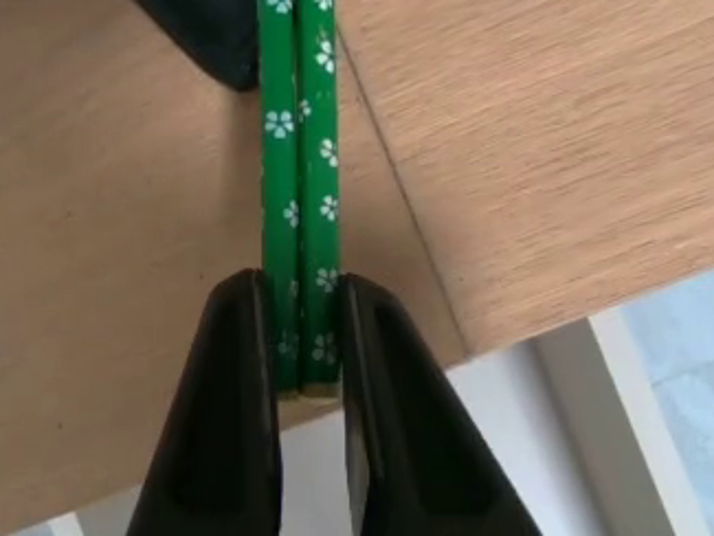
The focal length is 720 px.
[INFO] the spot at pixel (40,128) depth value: 13.5 cm
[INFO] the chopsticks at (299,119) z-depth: 13.3 cm
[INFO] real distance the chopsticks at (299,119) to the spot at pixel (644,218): 6.5 cm
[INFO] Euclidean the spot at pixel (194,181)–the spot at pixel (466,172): 5.1 cm
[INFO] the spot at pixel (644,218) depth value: 13.9 cm
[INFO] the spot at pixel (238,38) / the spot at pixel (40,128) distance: 4.3 cm
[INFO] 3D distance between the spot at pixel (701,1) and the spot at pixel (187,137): 9.5 cm
